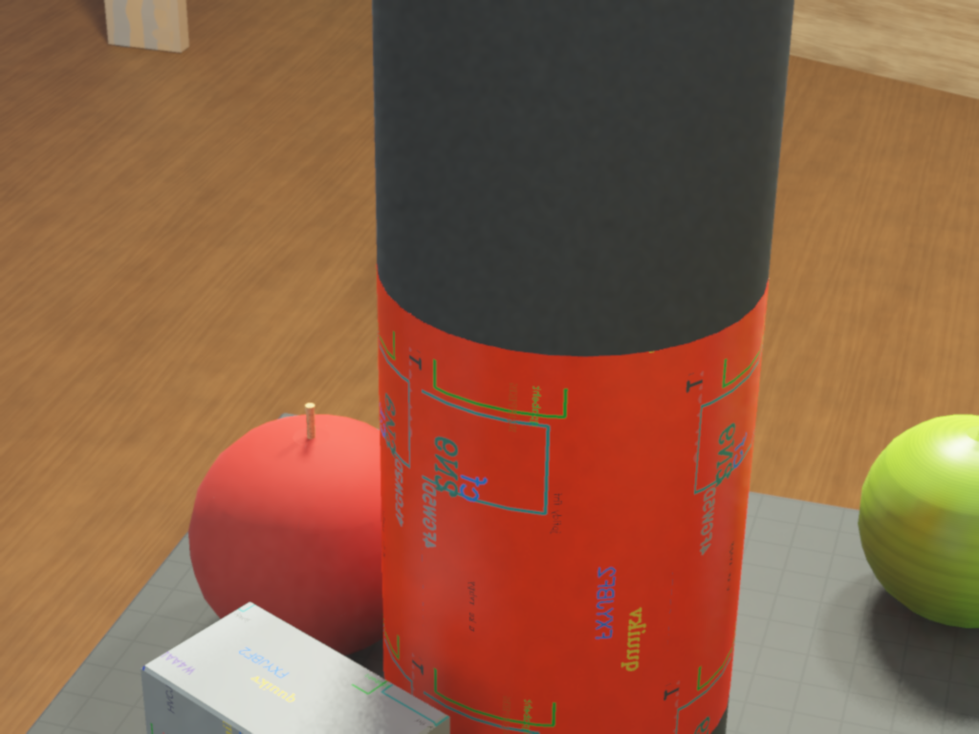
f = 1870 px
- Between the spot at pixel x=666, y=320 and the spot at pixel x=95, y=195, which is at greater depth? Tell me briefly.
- The spot at pixel x=95, y=195 is farther.
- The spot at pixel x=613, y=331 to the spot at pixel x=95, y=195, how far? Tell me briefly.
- I get 2.40 meters.
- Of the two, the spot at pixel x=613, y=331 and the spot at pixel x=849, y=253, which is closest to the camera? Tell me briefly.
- Going with the spot at pixel x=613, y=331.
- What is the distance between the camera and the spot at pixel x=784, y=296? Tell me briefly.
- It's about 2.43 meters away.
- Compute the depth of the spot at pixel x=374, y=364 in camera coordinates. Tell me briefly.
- Close to 2.26 meters.
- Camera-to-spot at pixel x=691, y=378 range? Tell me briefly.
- About 0.39 meters from the camera.
